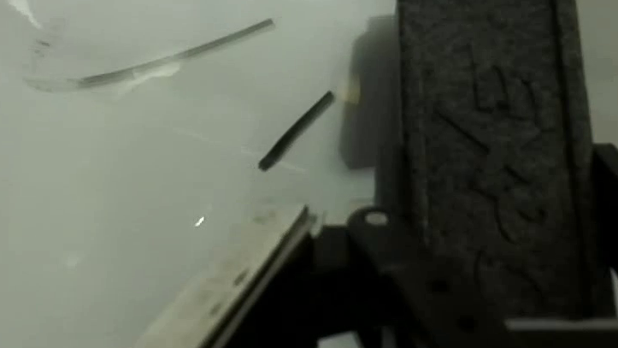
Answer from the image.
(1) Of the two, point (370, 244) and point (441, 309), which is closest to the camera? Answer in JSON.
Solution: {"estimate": "point (441, 309)"}
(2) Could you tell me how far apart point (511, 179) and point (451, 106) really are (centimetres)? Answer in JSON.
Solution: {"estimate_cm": 2.3}
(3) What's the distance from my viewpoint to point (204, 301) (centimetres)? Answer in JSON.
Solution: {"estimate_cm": 10.2}
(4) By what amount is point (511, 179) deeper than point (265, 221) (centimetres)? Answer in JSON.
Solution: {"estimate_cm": 2.8}
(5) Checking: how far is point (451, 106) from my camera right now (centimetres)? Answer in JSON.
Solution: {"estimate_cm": 15.4}
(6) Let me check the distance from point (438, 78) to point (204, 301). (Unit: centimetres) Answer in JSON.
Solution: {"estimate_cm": 8.5}
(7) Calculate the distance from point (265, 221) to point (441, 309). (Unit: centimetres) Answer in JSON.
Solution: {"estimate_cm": 4.2}
